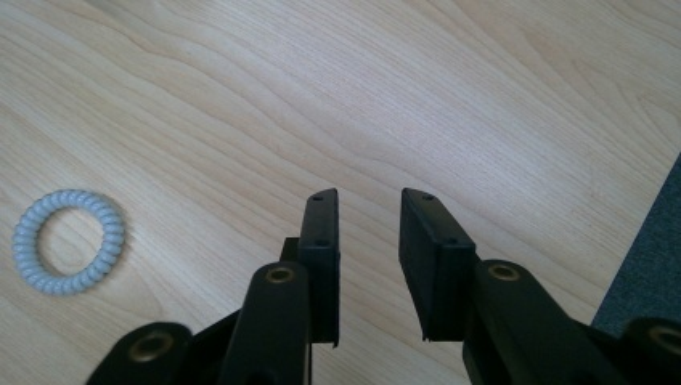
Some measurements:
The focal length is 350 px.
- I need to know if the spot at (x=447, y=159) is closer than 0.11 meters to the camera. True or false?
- False.
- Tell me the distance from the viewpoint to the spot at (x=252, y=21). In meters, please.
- About 0.198 meters.
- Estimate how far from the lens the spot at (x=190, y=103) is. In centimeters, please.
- About 19.0 centimeters.
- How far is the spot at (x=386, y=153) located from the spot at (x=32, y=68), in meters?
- About 0.202 meters.
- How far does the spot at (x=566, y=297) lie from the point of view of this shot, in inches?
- About 6.9 inches.
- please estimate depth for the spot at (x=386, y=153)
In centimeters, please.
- About 18.6 centimeters.
